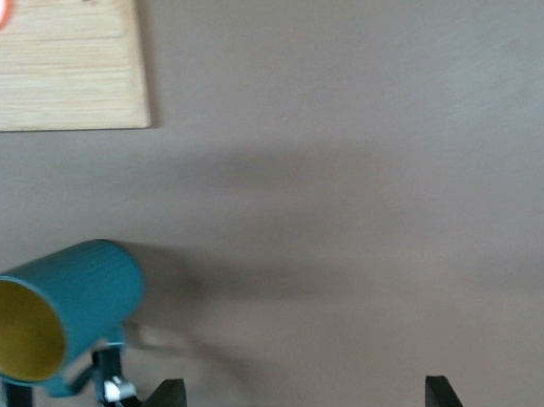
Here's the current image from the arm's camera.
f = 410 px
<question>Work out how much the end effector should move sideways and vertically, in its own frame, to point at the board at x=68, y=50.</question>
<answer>18.9cm left, then 18.3cm up</answer>
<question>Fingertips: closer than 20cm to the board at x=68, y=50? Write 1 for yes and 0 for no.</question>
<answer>0</answer>
